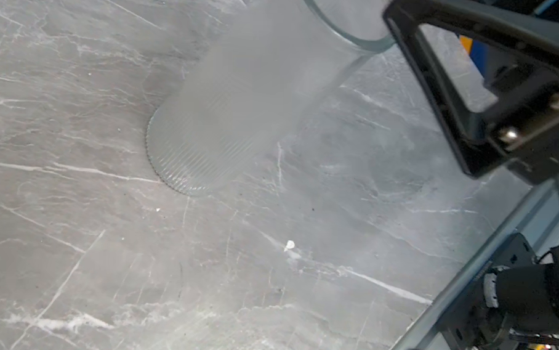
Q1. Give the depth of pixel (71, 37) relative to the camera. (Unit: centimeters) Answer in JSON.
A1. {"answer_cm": 32.0}

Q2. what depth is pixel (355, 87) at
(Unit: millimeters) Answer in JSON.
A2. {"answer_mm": 514}

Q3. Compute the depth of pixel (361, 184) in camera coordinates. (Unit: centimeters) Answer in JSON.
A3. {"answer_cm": 46.7}

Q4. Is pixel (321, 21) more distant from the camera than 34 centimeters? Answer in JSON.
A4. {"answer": false}

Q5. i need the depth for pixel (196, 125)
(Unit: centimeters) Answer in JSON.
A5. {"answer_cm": 28.2}

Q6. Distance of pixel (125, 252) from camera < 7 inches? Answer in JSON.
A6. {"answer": false}

